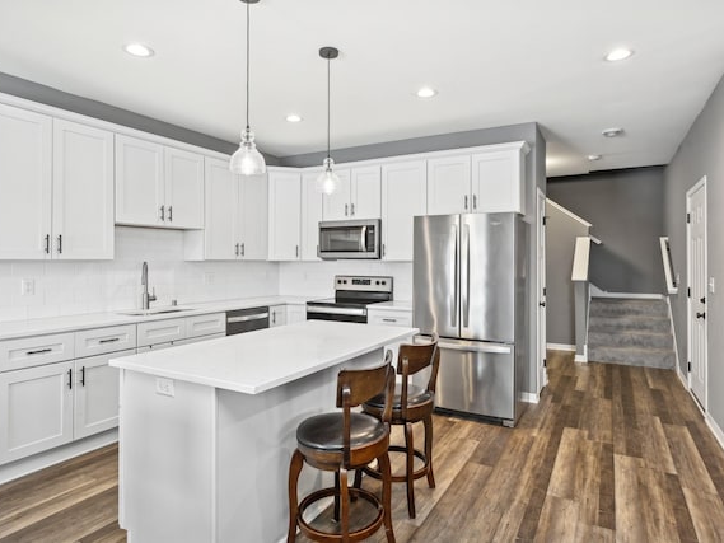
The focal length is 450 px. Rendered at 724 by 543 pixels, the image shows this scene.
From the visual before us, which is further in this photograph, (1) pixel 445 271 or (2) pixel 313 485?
(1) pixel 445 271

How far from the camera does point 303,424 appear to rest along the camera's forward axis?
6.66ft

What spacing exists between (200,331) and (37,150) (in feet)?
5.92

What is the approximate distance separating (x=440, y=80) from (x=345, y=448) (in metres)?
2.69

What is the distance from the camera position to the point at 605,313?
6766 millimetres

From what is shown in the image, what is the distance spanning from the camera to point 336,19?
98.5 inches

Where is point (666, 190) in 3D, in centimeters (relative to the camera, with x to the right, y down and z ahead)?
(454, -122, 666)

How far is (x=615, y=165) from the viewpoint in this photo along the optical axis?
6.46 m

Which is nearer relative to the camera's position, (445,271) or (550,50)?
(550,50)

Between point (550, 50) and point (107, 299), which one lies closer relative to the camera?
point (550, 50)

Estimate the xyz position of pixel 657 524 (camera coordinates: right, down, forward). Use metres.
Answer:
(1.52, 1.31, 2.30)

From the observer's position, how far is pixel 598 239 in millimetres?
7562

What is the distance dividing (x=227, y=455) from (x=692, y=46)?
354 cm

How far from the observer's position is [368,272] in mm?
5246

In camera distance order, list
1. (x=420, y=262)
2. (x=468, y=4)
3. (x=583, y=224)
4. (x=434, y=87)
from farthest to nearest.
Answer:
(x=583, y=224)
(x=420, y=262)
(x=434, y=87)
(x=468, y=4)

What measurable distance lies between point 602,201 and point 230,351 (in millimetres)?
7281

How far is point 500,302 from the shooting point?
3710 millimetres

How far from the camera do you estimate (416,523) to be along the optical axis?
7.60 ft

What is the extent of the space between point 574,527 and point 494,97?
119 inches

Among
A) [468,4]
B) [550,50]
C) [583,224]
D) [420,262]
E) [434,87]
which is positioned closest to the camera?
[468,4]

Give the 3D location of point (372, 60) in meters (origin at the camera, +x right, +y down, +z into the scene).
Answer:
(0.07, -1.40, 2.99)

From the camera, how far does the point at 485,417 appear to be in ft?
12.6

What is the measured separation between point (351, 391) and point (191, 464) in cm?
74
